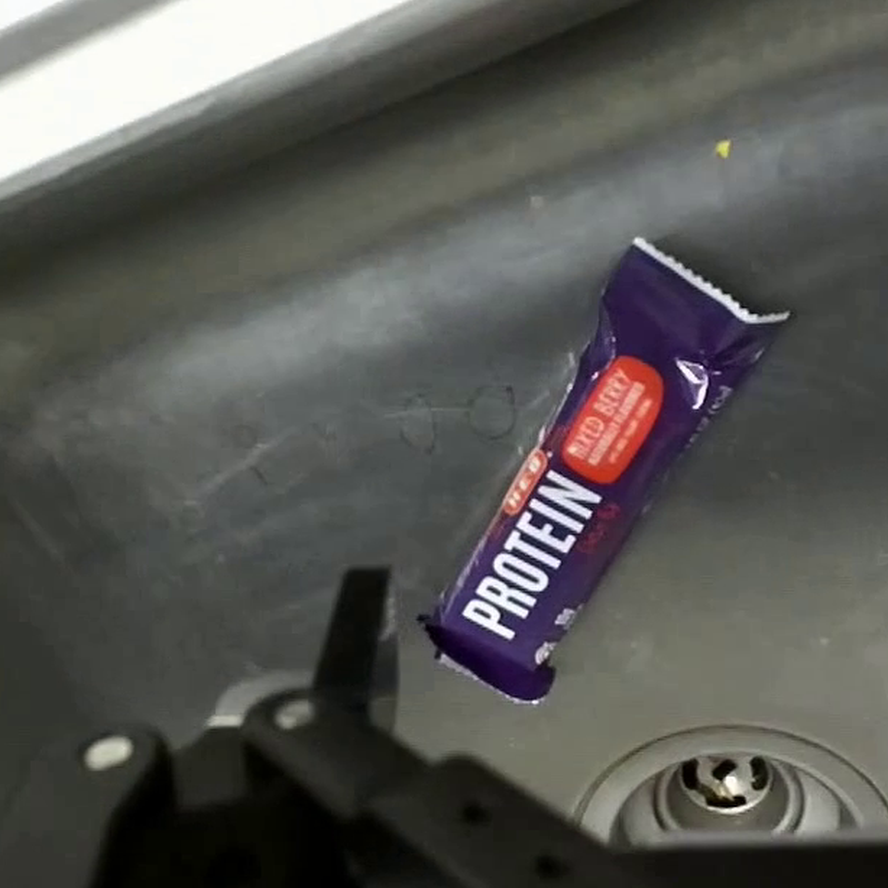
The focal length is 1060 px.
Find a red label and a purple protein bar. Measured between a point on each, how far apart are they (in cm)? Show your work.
Red label: pixel (615, 420), depth ≈ 29.5 cm
Purple protein bar: pixel (673, 352), depth ≈ 28.8 cm
Difference in the image plane ≈ 2.3 cm
Depth difference = 29.5 − 28.8 = 0.7 cm
Straight-line distance = √(difference in the image plane² + depth difference²) = √(2.3² + 0.7²) = 2.4 cm
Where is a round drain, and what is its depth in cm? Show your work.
Position in the image: (718, 781)
Edge pixels: (587, 791), (863, 774)
Apparent size = √((863 − 587)² + (791 − 774)²) = 277 px
Physical size ≈ 9.2 cm
Depth = focal length × physical size / apparent size = 1060 × 9.2 / 277 = 35.2 cm
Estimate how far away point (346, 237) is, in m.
0.301
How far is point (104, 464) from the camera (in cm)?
33.5
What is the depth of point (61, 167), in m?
0.180
